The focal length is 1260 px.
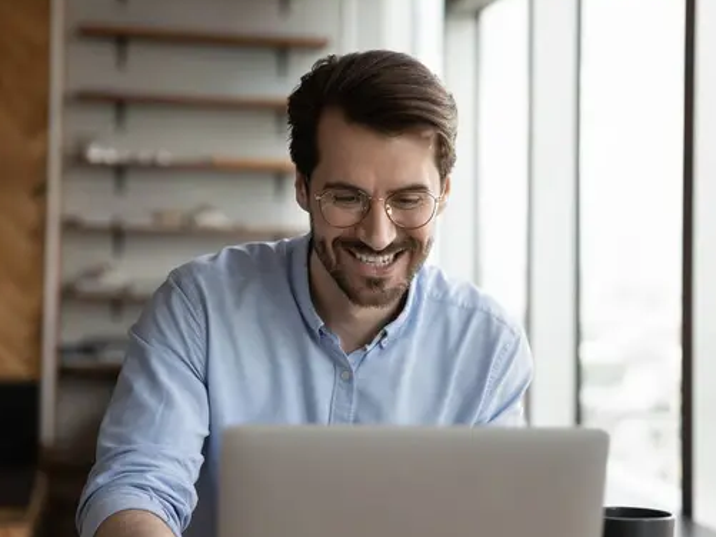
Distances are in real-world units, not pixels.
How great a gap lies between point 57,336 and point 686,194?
4.17 meters

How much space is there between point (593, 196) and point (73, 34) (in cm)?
327

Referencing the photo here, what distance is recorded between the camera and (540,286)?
14.9 feet

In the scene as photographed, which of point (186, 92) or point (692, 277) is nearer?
point (692, 277)

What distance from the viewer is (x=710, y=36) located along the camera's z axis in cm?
290

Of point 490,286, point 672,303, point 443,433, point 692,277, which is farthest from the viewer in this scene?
point 490,286

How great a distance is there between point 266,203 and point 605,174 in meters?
2.76

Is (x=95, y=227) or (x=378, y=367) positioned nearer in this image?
(x=378, y=367)

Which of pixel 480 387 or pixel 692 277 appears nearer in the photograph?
pixel 480 387

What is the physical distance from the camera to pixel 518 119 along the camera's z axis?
16.4 ft

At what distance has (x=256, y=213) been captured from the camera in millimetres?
6488

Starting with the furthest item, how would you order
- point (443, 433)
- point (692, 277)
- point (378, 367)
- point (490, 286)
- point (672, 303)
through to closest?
point (490, 286), point (672, 303), point (692, 277), point (378, 367), point (443, 433)

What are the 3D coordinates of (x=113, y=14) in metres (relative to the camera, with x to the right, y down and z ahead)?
(-1.23, -1.28, 6.40)

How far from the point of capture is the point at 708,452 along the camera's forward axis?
2.93 meters

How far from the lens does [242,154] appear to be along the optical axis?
650cm

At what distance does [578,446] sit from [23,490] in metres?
4.48

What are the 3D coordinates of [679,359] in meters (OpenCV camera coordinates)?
(0.76, 0.22, 2.98)

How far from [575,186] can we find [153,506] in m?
3.01

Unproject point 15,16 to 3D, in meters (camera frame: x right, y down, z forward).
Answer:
(-1.72, -1.27, 6.38)

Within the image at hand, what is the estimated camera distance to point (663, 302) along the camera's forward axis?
3.50 metres

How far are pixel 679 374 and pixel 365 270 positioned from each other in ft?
4.74

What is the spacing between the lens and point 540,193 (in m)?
4.46

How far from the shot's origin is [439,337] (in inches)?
77.2
